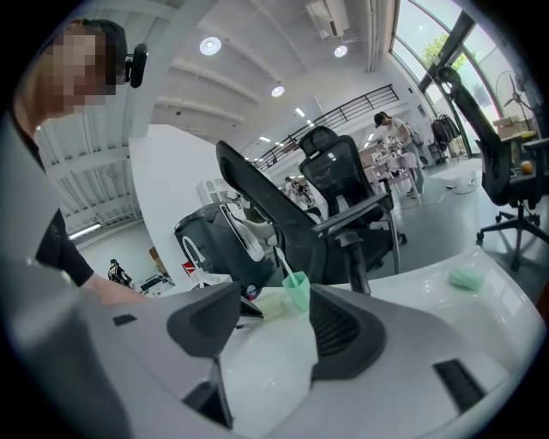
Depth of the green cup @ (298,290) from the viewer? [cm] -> about 27.9cm
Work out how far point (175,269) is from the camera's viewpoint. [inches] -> about 45.3in
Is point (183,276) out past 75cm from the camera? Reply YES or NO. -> YES
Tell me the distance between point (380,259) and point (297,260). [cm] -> about 34.2cm
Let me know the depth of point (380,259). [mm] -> about 414mm
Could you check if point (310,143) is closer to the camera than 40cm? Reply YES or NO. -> NO
